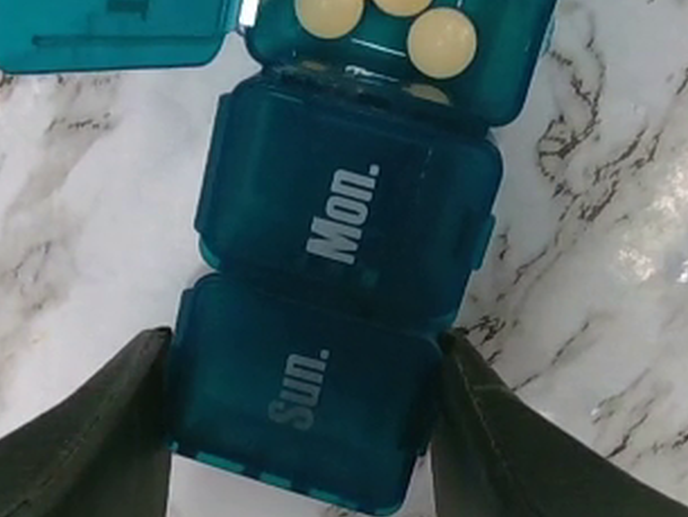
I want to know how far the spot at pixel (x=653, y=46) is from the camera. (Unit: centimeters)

13.1

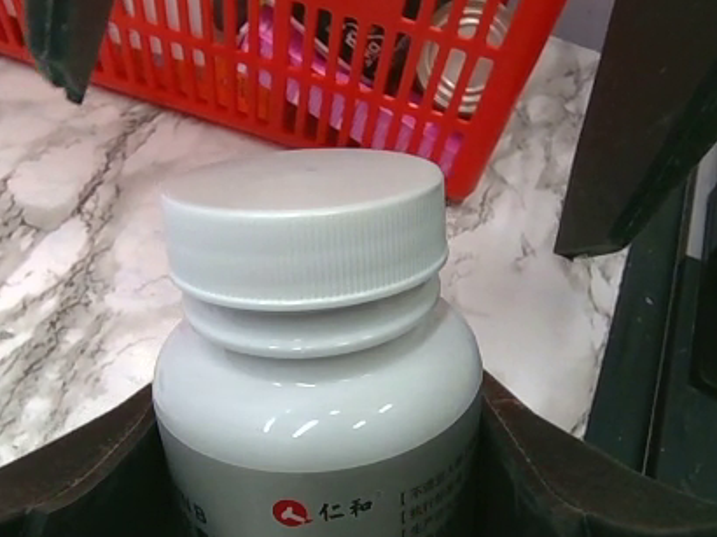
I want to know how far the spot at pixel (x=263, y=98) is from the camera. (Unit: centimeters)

43.0

